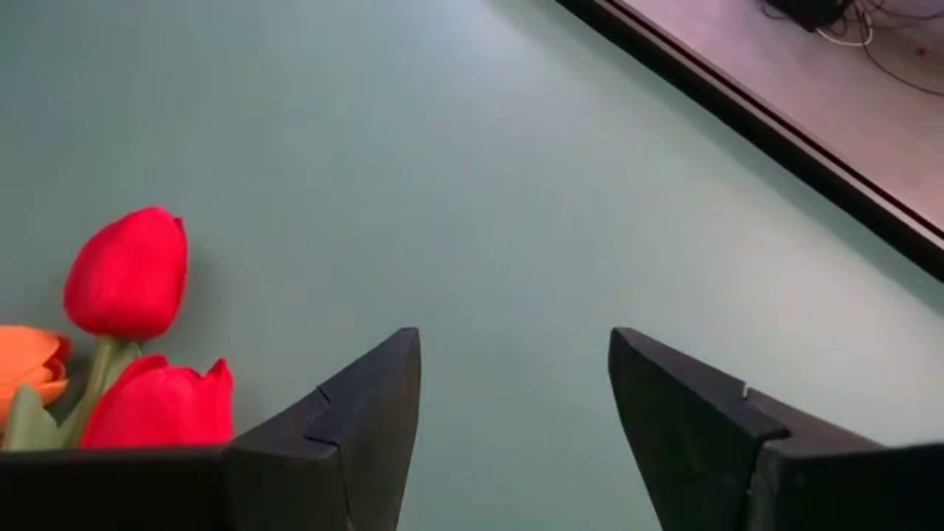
In the gripper's own coordinates, how far up or down is the stem at x=109, y=345 from its approach axis? Answer: 1.9 centimeters down
Tell me which way, left or right, the TCP should go for the stem at x=109, y=345. Answer: Left
Is the gripper going to be short of the stem at x=109, y=345 even after moving 6 centimeters in the direction it points? Answer: No
